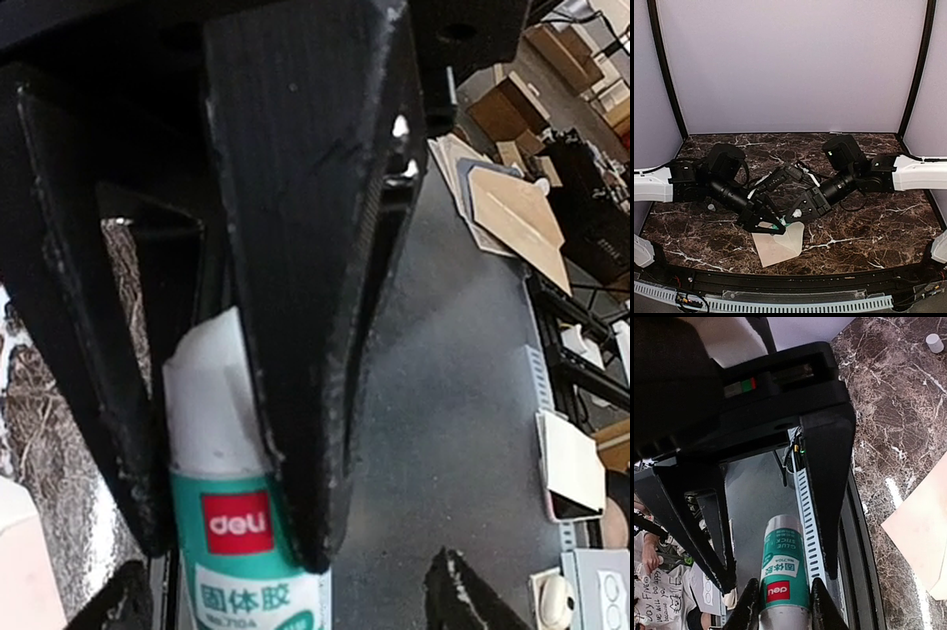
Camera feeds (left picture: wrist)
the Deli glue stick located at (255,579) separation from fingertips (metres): 0.024
